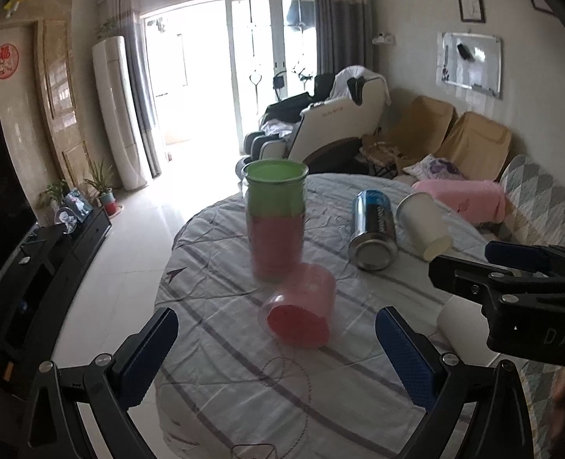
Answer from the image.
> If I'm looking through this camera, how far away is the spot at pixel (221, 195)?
195.1 centimeters.
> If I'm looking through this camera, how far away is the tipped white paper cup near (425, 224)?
29.3 centimeters.
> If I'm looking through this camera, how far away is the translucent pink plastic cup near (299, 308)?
18.3 centimeters.
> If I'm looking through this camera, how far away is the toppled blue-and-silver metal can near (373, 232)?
26.4 centimeters.
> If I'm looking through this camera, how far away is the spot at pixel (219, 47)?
221.9 centimeters.
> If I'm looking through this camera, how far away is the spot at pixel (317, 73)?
211.2 centimeters.
